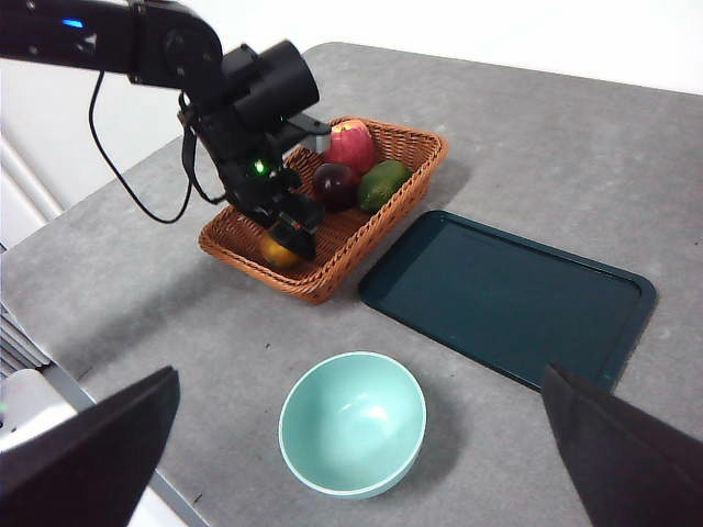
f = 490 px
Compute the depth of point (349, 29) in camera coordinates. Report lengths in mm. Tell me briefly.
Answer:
Close to 991 millimeters.
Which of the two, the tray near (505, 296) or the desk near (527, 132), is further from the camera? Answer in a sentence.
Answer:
The desk is further away.
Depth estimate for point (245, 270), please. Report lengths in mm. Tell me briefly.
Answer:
Around 532 millimeters.
